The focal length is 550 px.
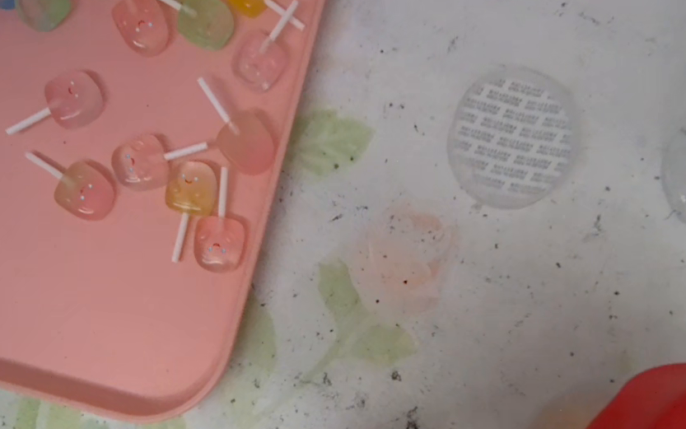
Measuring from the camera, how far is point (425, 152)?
0.847ft

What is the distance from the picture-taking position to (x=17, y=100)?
0.266m

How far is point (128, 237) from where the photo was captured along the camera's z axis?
0.249 meters

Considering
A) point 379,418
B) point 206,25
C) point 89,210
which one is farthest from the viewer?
point 206,25

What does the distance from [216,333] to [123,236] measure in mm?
58

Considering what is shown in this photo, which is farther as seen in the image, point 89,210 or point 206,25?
point 206,25

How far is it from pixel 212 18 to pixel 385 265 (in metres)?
0.131

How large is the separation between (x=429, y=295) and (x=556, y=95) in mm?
102

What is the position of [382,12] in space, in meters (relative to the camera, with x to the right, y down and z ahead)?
(0.019, -0.085, 0.277)

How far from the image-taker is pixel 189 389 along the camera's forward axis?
23.0cm

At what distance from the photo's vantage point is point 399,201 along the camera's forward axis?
0.252 meters

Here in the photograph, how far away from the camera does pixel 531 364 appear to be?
0.755 feet

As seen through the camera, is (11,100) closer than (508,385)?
No

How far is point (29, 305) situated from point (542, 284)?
22.4cm

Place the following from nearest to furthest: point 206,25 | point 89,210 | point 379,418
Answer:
1. point 379,418
2. point 89,210
3. point 206,25

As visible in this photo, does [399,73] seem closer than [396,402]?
No

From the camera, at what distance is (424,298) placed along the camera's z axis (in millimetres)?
240

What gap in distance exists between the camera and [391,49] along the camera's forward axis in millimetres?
272

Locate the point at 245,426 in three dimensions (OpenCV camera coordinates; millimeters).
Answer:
(-42, 85, 226)

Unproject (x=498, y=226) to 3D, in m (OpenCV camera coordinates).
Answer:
(0.070, 0.006, 0.248)

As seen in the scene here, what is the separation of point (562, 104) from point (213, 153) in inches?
6.18

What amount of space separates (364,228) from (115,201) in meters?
0.111

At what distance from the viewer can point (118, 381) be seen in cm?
23.2
